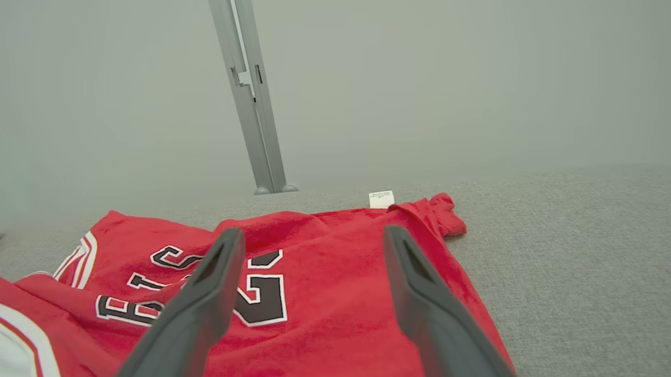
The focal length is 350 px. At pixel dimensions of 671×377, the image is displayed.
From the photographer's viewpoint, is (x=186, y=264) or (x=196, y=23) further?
(x=196, y=23)

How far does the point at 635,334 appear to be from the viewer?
0.222 metres

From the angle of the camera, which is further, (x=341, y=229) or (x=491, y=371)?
(x=341, y=229)

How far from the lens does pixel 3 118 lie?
755 mm

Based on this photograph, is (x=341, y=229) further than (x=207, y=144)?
No

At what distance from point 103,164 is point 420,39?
0.753 meters

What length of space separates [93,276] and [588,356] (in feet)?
1.278

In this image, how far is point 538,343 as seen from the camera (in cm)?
22.1

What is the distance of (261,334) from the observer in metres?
0.233

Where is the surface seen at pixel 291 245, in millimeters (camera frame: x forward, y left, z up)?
(325, 42, -54)

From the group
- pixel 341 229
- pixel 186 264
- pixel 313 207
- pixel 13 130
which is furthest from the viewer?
pixel 13 130

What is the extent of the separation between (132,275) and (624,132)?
0.855 metres

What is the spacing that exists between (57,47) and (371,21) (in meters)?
0.642

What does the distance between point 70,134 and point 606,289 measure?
981 mm

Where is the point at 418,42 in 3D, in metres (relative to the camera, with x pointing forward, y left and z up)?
(0.656, -0.147, 0.259)

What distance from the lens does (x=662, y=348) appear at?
0.212 m

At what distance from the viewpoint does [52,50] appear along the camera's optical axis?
26.90 inches

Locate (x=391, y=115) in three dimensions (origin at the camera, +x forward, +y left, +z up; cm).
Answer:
(71.5, -11.0, 14.2)

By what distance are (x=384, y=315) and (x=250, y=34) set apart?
59.6 cm

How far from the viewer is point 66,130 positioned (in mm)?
762

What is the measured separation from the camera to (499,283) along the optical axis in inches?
10.62

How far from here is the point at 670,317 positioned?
230mm

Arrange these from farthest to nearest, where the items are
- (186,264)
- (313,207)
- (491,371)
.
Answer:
(313,207) > (186,264) > (491,371)
